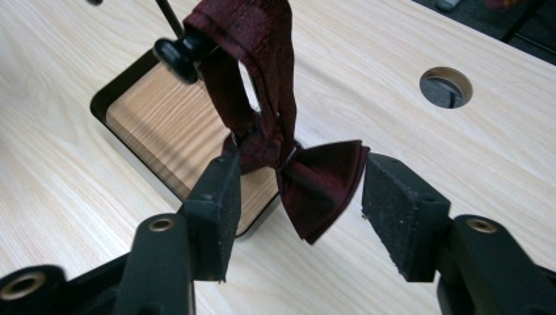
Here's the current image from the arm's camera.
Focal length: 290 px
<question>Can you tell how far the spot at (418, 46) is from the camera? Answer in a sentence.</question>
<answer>I'd say 30.2 cm.</answer>
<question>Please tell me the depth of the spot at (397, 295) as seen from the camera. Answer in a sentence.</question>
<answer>It's about 21.4 cm away.</answer>
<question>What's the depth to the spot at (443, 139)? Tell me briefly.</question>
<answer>25.9 cm.</answer>
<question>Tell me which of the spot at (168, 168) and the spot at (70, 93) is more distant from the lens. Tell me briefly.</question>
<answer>the spot at (70, 93)</answer>
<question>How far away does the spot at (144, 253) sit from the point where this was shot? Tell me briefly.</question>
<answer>Close to 5.9 cm.</answer>
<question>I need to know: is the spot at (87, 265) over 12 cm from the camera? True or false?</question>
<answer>true</answer>
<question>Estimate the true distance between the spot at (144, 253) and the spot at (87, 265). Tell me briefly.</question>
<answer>~23.9 cm</answer>
